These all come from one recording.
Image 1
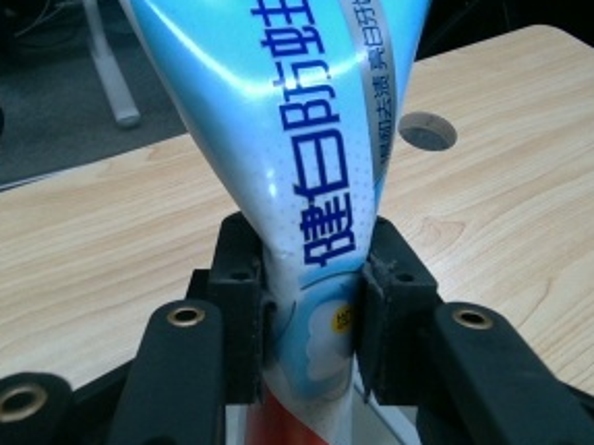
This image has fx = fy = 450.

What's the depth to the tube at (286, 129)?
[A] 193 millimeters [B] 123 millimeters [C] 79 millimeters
C
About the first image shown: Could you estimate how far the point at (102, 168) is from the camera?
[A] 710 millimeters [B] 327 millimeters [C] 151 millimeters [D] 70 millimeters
B
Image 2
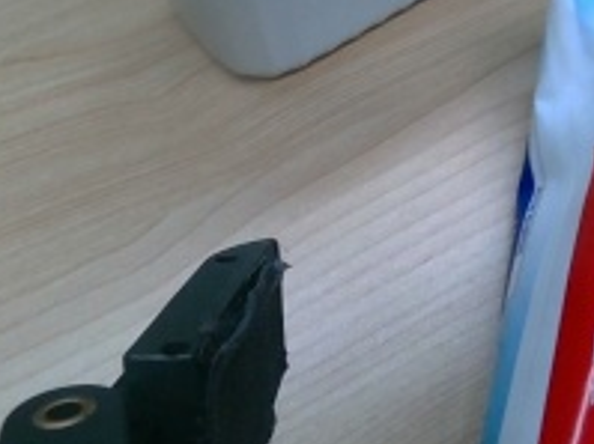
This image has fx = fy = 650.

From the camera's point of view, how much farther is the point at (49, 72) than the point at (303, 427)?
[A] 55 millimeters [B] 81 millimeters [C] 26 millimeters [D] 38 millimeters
B
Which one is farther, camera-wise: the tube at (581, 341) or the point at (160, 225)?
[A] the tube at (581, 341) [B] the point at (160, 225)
B
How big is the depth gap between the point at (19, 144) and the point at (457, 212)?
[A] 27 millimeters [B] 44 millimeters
B
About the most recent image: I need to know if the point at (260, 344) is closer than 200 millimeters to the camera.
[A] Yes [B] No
A
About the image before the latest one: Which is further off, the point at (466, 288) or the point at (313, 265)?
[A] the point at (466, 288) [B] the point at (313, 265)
A
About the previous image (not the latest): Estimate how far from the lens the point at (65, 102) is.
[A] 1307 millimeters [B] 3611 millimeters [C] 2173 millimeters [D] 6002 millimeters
A
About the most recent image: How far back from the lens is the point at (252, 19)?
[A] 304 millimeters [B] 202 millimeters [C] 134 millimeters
B
